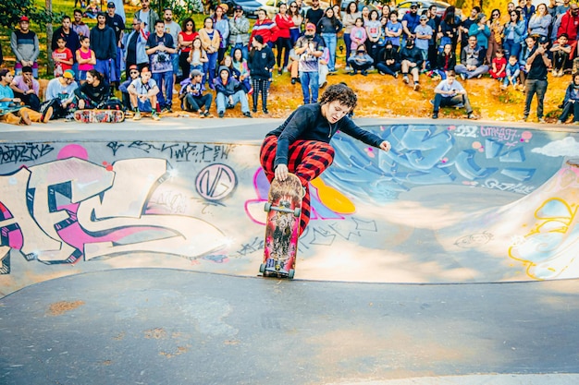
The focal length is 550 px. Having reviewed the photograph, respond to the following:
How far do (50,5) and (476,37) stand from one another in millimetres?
11635

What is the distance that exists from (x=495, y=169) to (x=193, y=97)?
6926 millimetres

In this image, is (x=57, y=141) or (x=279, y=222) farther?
(x=57, y=141)

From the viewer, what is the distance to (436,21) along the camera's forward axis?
1616 centimetres

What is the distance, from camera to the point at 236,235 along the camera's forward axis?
7.29m

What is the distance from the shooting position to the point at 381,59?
53.3 feet

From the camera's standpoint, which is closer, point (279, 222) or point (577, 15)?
point (279, 222)

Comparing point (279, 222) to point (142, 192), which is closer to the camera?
point (279, 222)

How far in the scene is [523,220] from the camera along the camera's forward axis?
7301 mm

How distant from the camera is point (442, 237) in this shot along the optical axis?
7.46 m

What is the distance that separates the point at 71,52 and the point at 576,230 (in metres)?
10.5

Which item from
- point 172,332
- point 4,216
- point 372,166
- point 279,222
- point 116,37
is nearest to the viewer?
point 172,332

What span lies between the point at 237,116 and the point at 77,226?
705 centimetres

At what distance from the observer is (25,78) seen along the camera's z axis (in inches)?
438

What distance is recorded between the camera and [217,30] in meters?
13.8

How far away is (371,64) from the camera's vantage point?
52.9 ft

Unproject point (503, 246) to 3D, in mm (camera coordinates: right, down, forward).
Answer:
(2656, 665, 6879)

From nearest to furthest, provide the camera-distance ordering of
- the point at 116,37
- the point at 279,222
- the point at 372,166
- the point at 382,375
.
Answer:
1. the point at 382,375
2. the point at 279,222
3. the point at 372,166
4. the point at 116,37

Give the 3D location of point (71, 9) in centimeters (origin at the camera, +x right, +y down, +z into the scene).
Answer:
(-909, -764, 2314)

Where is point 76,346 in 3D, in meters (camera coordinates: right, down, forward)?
(-1.23, 0.89, 3.19)

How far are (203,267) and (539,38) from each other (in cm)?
1273

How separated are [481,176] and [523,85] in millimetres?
6299

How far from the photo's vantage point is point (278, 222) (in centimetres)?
488
